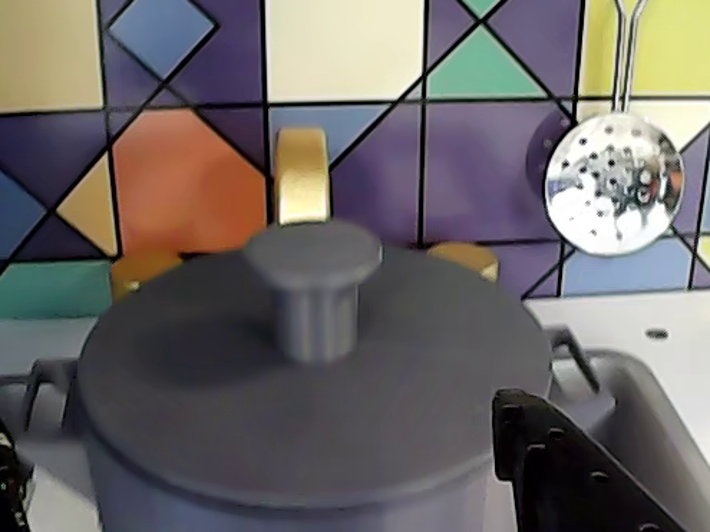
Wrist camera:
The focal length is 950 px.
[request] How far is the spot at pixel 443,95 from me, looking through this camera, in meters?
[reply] About 0.321 m
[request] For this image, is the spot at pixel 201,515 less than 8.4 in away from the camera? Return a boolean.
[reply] True
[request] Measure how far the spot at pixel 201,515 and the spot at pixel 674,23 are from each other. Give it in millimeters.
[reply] About 251 mm
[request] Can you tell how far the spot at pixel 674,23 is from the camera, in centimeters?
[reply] About 31.9 cm
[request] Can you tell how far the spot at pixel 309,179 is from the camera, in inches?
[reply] About 10.6 in
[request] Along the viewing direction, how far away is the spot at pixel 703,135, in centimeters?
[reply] About 34.0 cm
